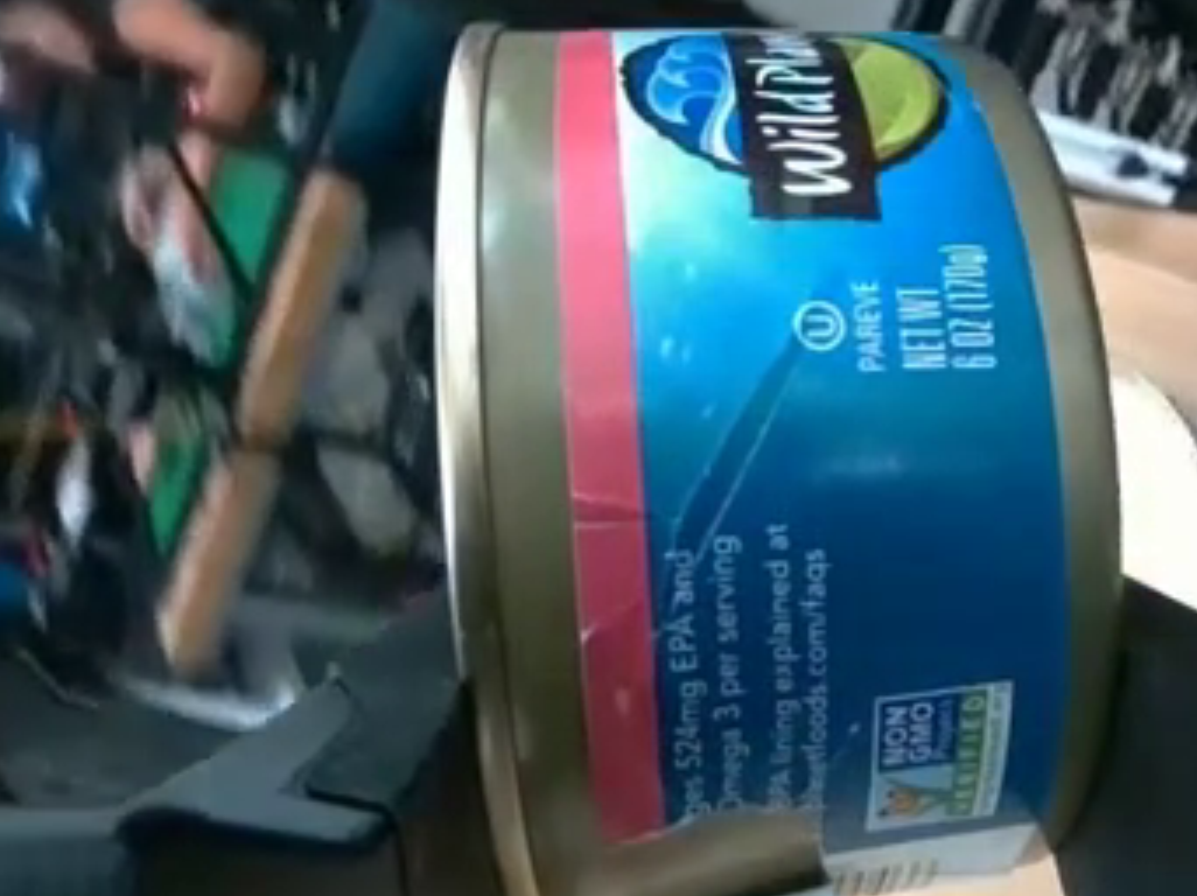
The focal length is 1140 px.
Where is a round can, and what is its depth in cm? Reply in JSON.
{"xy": [778, 456], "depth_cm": 7.5}
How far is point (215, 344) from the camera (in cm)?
187.0
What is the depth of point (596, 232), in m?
0.08
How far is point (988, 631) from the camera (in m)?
0.08
